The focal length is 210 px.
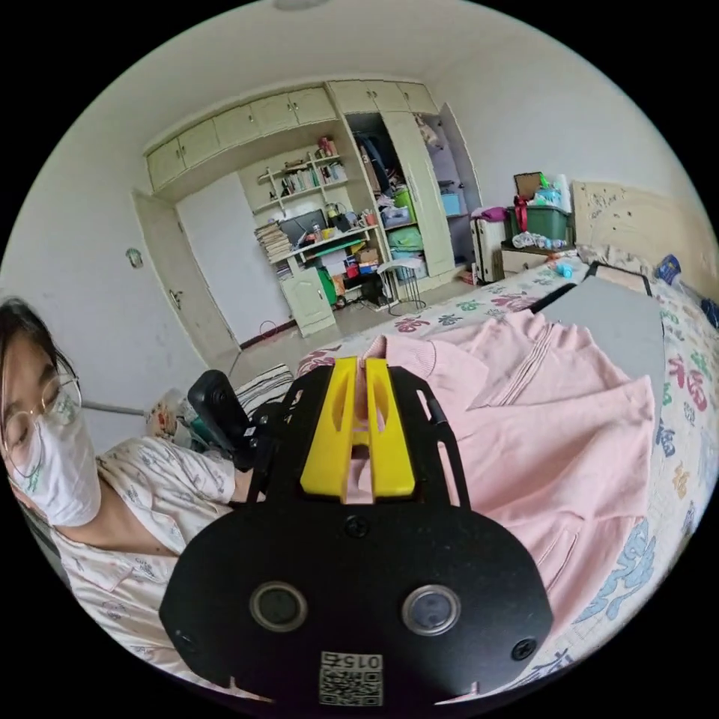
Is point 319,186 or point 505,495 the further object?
point 319,186

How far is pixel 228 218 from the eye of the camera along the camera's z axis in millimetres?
2235

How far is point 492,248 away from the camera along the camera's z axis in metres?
2.01

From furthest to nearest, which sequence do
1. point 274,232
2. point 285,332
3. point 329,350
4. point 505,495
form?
point 285,332
point 274,232
point 329,350
point 505,495

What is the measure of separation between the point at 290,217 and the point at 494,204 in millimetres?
2805

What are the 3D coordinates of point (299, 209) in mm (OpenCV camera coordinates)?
(-810, -2183, 2456)

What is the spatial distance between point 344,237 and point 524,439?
286.8 centimetres

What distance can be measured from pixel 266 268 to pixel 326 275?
3.065 feet

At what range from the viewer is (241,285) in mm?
2750

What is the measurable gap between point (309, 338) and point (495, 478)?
263.9cm

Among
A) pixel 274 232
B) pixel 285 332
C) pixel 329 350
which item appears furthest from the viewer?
pixel 285 332

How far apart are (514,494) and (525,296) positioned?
968 mm

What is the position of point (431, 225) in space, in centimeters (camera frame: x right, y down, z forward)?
(102.7, -190.3, 244.7)

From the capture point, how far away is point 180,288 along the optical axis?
182.0cm

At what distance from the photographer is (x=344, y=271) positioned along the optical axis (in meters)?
2.83

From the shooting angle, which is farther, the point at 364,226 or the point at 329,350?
the point at 364,226

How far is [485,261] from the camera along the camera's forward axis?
2.19 m

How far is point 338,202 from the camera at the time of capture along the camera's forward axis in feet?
8.37

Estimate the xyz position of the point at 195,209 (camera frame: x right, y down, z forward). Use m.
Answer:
(-2.324, -2.213, 1.983)

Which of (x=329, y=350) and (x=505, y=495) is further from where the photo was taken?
(x=329, y=350)

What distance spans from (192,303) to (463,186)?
4.05 meters

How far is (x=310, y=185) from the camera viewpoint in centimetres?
225.4

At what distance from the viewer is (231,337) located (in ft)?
9.66
